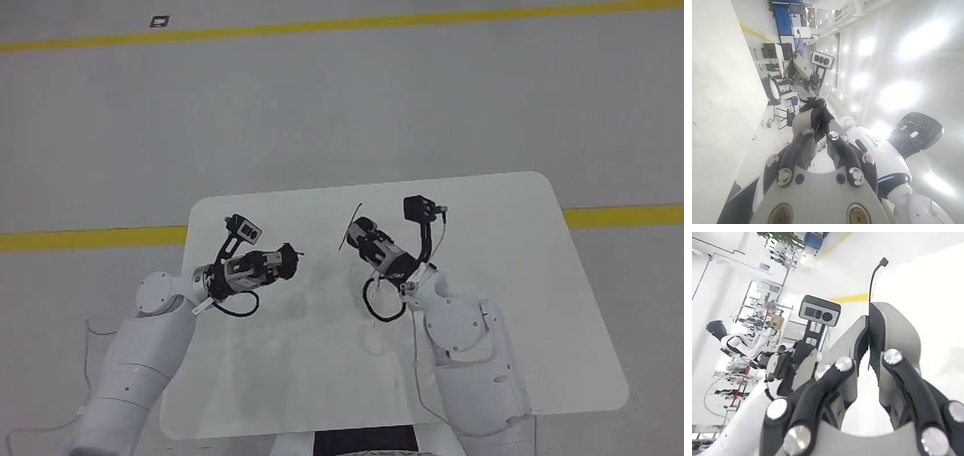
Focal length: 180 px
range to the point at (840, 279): 3.05 m
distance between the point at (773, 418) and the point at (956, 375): 0.32 m
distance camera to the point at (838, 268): 3.28 m
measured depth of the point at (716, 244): 6.12 m
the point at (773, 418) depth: 0.08 m
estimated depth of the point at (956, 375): 0.28 m
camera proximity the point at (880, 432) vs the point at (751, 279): the point at (880, 432)
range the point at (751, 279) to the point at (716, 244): 1.37 m
